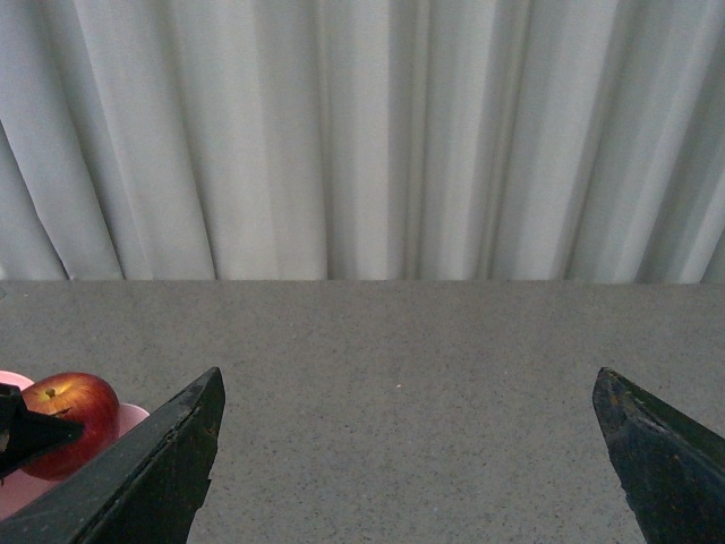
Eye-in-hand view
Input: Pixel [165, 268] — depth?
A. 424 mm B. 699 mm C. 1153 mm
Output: B
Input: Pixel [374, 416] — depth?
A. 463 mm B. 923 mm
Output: A
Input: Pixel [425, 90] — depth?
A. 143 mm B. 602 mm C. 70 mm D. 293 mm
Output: B
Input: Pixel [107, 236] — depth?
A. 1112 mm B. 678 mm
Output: B
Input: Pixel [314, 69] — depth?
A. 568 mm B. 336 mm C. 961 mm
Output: A
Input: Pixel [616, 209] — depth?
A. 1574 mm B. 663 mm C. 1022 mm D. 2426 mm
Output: B
